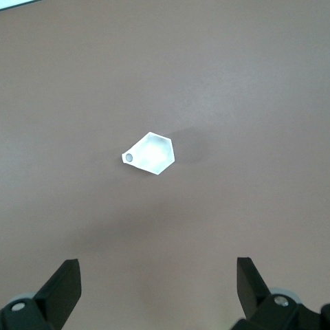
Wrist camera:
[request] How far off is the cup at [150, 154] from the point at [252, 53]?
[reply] Around 0.326m
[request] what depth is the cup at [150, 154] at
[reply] Around 0.630m
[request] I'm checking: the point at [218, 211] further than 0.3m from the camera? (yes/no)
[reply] Yes
